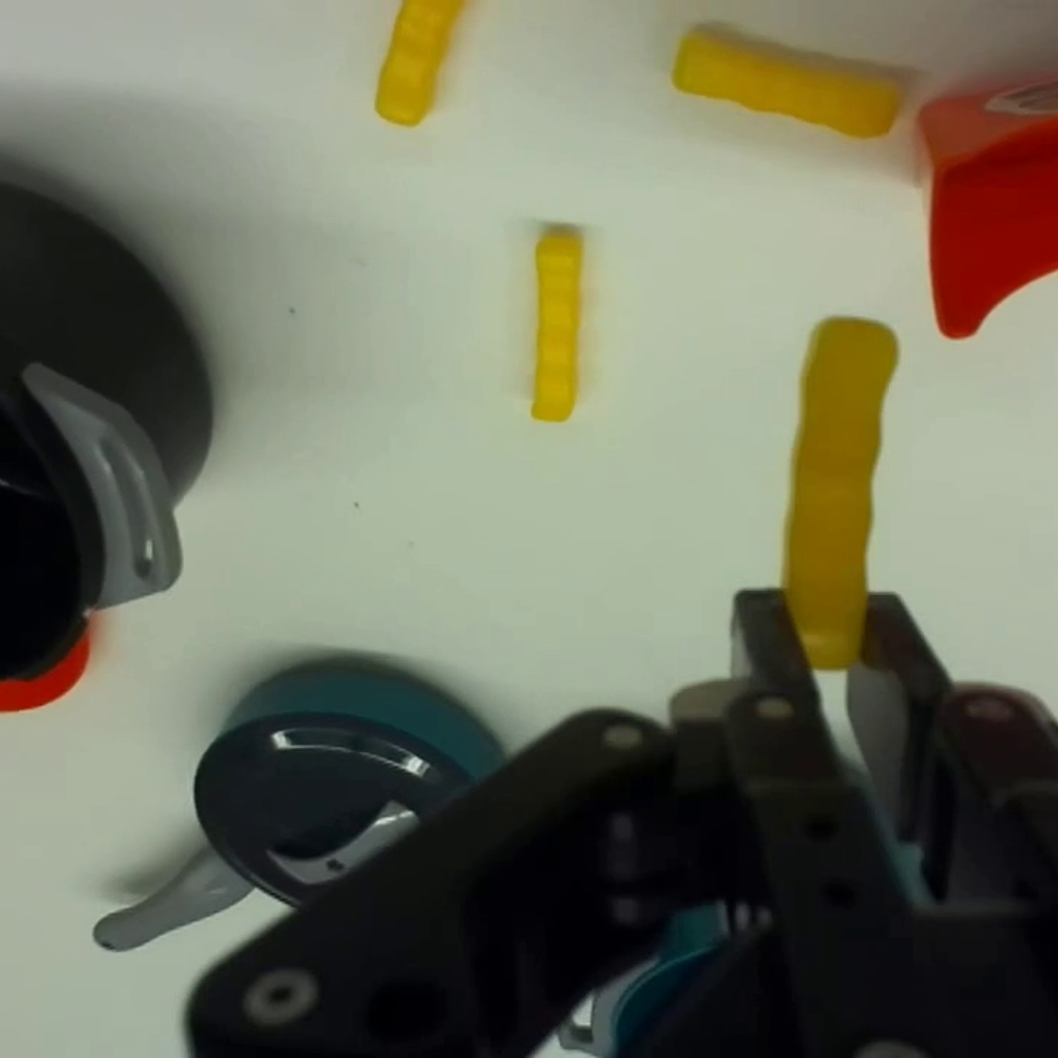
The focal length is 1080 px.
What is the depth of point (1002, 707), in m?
0.127
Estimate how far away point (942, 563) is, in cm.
34.1
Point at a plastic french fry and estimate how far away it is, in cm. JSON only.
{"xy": [754, 75], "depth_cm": 25.4}
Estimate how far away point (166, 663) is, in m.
0.395
